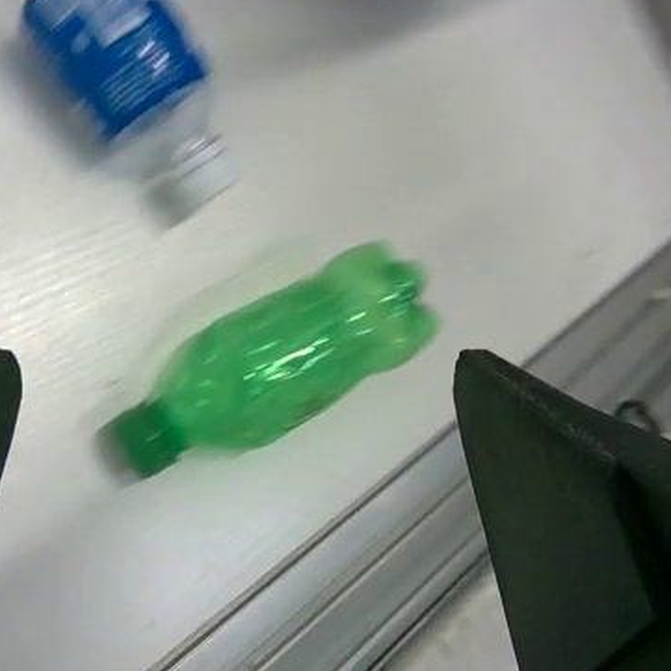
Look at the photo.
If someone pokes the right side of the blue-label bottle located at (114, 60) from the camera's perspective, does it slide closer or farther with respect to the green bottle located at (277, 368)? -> farther
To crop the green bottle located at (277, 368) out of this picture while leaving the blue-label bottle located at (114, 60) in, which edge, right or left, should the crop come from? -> right
